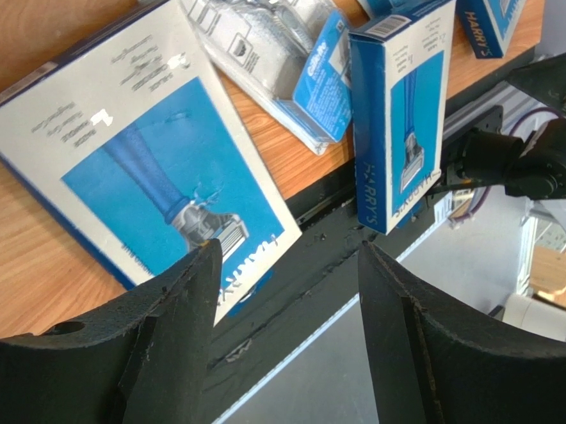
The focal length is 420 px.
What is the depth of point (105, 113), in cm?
20.4
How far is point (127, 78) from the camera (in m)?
0.206
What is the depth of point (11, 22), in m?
0.197
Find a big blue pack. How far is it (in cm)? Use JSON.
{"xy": [114, 130], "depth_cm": 20.9}
